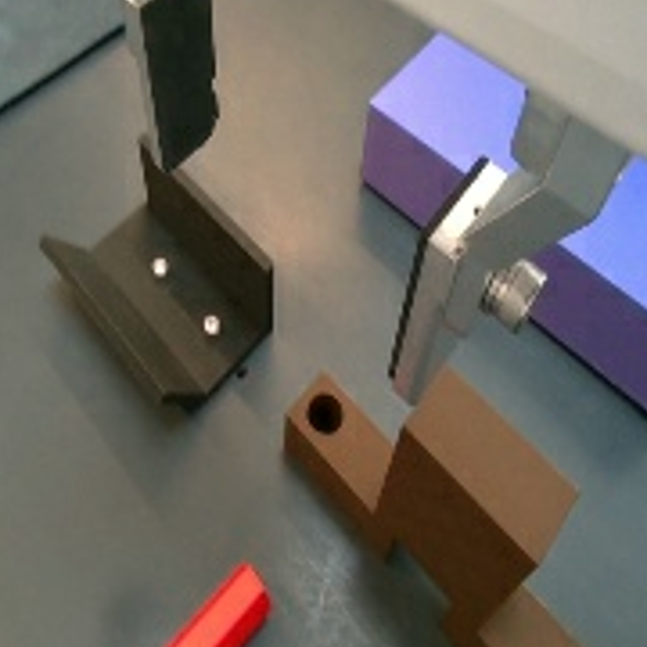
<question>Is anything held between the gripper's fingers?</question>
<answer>No, the fingers are open with nothing gripped between them.</answer>
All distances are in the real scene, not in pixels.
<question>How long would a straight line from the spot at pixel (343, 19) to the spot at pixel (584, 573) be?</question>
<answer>38.7 cm.</answer>
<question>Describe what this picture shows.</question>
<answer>Two gripper fingers hover over a grey surface that holds a black angled bracket with two screws, a brown stepped block with a hole, a bluish-purple block and part of a red object.</answer>
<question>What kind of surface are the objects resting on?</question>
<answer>They are resting on a smooth, dull grey surface.</answer>
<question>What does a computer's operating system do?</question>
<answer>It manages the computer's hardware and lets other programs run on it.</answer>
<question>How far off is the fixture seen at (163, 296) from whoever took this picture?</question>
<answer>35.5 cm.</answer>
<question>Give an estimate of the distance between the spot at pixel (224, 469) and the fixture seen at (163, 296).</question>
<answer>9.8 cm.</answer>
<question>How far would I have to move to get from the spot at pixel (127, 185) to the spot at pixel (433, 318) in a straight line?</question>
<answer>33.7 cm.</answer>
